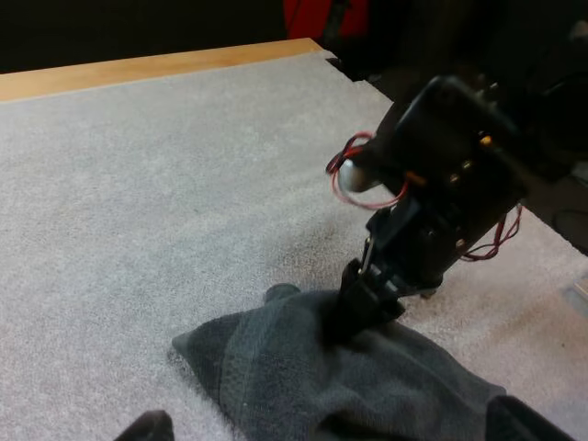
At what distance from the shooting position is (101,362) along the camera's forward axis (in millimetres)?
441

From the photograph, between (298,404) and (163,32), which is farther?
(163,32)

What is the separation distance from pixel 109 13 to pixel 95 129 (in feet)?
1.147

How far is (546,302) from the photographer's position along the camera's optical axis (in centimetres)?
60.2

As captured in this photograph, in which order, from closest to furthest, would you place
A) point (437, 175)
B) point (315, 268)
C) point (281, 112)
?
point (437, 175)
point (315, 268)
point (281, 112)

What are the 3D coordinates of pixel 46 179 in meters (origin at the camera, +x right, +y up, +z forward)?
(-0.257, 0.050, 0.561)

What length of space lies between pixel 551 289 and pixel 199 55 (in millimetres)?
573

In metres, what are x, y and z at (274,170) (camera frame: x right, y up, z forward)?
(-0.038, 0.073, 0.687)

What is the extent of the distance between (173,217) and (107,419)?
0.222 metres

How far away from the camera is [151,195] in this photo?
587 millimetres

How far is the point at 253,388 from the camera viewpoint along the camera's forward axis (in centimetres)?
43.8

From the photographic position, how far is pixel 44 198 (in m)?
0.543

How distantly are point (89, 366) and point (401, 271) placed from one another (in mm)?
252

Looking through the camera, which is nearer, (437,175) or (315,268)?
(437,175)

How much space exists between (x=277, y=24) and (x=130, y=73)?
0.475 m

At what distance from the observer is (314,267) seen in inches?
22.58

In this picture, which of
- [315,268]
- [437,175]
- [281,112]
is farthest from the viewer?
[281,112]

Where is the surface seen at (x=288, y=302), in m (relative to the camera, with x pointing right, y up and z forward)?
(-0.015, -0.064, 0.489)

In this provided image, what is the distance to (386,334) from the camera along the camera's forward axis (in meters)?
0.508

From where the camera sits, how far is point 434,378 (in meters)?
0.477

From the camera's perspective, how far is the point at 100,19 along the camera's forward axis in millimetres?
890

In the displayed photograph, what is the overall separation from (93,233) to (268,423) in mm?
246

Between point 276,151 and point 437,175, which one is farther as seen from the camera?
point 276,151
